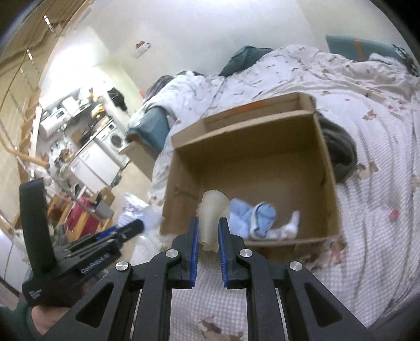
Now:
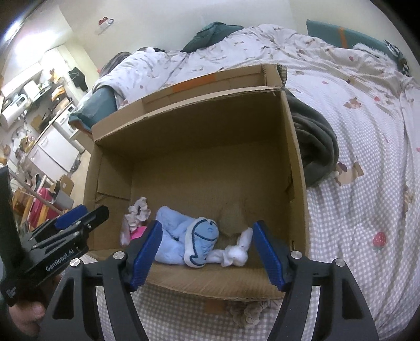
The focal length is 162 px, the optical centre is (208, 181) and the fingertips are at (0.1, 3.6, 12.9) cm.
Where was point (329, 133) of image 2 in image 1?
[351, 142]
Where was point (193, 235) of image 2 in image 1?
[256, 214]
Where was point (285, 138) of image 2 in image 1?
[318, 148]
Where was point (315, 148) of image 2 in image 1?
[340, 153]
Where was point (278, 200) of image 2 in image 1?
[315, 190]
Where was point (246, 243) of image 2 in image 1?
[296, 220]
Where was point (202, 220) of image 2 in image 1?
[263, 203]
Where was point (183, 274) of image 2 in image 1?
[252, 241]
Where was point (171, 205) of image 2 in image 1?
[239, 197]
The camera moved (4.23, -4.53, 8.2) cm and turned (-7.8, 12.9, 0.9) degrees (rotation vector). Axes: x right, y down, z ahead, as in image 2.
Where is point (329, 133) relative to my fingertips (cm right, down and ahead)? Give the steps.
Match in image 1: (351, 142)
Lens distortion: too large to triangulate
Estimated depth ≈ 17.6 cm
Right of the camera ≈ 17.3 cm
Down from the camera ≈ -6.9 cm
From the fingertips = (right, down, depth) − fingertips = (17.3, -6.9, 17.6) − (0.1, 3.6, 12.9) = (17.2, -10.5, 4.7) cm
Between the fingers? no
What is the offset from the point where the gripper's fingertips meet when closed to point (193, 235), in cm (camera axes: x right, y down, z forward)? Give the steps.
Match in image 1: (256, 214)
Lens distortion: small
Without the rotation = (256, 214) rotated by (7.8, -12.9, -0.9) degrees = (218, 190)
Disparity in y = 190 − 235 = -45 px
Pixels from centre = 190 − 181 = 9 px
Depth = (focal length × move down − pixels from centre × move ahead) ÷ disparity = (162 × (-4.53) − 9 × 8.2) ÷ (-45) = (-733.86 − 73.8) ÷ (-45) = -807.66 ÷ (-45) = 17.9 cm
Right of the camera ≈ -1.7 cm
Down from the camera ≈ 6.2 cm
From the fingertips = (right, down, depth) − fingertips = (-1.7, 6.2, 17.9) − (0.1, 3.6, 12.9) = (-1.8, 2.6, 5.0) cm
Between the fingers? no
